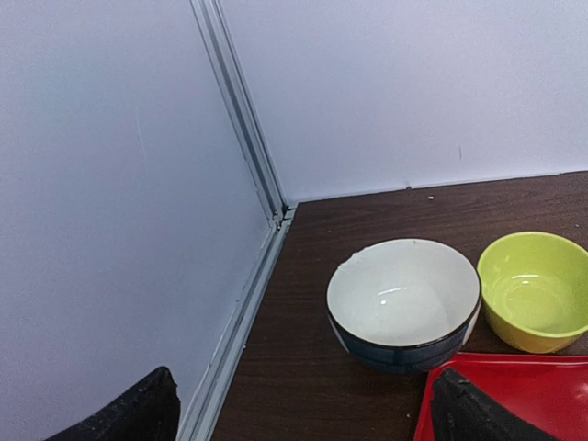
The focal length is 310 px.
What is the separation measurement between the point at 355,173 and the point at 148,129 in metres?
0.321

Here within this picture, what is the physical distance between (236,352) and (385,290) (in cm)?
15.3

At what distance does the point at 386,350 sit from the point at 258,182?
38.2cm

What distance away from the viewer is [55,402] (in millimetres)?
138

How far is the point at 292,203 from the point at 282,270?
194 mm

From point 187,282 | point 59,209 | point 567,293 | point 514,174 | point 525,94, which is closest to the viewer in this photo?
point 59,209

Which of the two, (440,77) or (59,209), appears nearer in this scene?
(59,209)

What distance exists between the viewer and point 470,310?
0.579 feet

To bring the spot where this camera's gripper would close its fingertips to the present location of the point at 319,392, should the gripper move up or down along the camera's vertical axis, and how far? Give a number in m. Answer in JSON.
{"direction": "down", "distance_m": 0.077}

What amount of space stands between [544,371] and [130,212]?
36.5cm

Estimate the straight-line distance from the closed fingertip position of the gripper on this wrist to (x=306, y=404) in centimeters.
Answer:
14.9

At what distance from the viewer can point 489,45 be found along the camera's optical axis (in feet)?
1.073

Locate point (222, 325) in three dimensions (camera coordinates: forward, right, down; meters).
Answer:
(0.354, -0.096, 0.116)

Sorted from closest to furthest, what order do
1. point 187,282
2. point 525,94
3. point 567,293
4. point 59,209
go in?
point 59,209 → point 567,293 → point 187,282 → point 525,94

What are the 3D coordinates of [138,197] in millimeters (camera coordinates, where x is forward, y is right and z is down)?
(254, -149, -29)

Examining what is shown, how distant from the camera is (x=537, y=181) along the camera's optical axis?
368mm

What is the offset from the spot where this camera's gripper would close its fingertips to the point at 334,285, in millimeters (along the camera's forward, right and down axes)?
(146, 24, -9)

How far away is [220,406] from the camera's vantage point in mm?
230

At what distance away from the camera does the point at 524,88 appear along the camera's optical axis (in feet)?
1.126

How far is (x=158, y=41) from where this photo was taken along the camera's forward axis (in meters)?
0.282

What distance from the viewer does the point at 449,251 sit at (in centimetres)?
22.6

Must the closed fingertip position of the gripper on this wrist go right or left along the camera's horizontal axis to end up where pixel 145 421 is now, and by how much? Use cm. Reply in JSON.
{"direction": "left", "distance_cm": 4.7}

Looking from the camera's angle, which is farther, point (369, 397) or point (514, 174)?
point (514, 174)

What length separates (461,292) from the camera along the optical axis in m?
0.206

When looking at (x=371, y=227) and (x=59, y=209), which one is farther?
(x=371, y=227)

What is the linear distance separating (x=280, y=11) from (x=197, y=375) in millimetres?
477

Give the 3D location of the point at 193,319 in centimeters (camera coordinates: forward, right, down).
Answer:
(30.6, -11.6, 9.5)
